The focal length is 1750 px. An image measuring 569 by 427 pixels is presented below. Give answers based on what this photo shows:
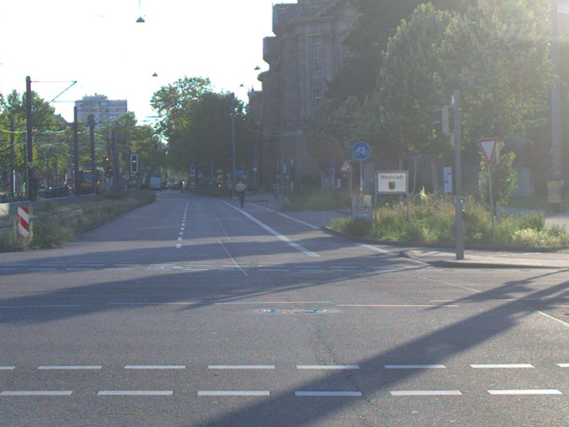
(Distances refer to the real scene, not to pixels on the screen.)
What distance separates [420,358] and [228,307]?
6493 mm

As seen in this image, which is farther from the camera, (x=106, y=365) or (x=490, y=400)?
(x=106, y=365)

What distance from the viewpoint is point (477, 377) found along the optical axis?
1389cm

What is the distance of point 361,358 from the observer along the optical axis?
1527cm

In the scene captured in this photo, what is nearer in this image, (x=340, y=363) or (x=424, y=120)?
(x=340, y=363)

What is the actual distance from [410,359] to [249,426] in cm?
437

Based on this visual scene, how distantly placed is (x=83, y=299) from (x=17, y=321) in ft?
11.6

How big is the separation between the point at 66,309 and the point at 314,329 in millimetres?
3875

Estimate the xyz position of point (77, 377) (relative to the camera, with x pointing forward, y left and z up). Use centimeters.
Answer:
(1375, 164, -129)

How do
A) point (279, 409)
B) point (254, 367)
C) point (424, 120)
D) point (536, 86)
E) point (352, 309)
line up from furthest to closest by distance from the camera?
point (424, 120) > point (536, 86) > point (352, 309) > point (254, 367) > point (279, 409)

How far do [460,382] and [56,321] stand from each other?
22.7ft

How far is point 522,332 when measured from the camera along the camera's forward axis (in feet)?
58.1

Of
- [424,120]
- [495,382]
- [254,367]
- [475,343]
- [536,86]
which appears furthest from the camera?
[424,120]

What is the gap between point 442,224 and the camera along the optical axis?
2024 inches

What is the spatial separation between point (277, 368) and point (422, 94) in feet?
164

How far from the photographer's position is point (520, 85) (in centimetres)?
4971

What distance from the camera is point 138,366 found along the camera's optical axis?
14631 mm

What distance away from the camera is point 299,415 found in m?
11.7

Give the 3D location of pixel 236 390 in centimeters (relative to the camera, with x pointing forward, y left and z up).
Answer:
(1298, 36, -131)

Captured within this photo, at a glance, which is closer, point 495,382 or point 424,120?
point 495,382

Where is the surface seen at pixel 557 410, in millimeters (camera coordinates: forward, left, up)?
(12013, -1867, -1337)

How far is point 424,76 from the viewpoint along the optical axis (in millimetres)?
63529

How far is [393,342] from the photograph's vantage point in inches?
659
